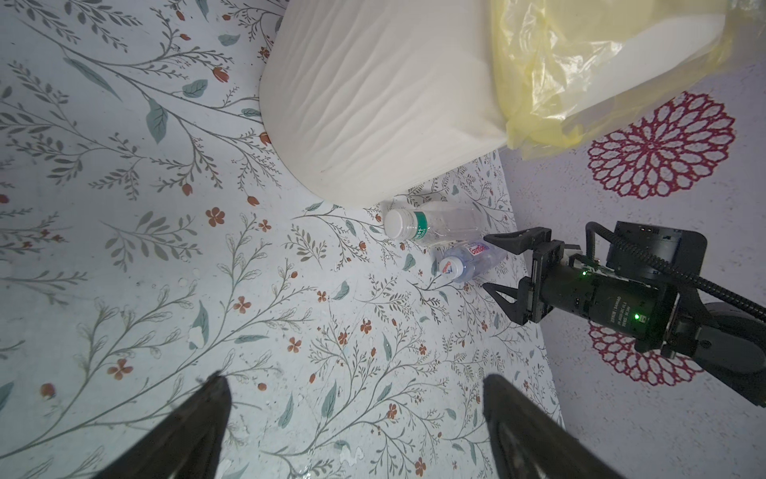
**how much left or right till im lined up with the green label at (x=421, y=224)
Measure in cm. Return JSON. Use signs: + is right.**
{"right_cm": 8.8}

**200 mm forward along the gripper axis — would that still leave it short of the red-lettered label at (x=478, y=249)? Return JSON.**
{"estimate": true}

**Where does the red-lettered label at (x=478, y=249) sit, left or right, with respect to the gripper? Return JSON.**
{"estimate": "right"}

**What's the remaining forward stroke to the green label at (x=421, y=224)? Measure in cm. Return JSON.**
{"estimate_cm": 27.6}

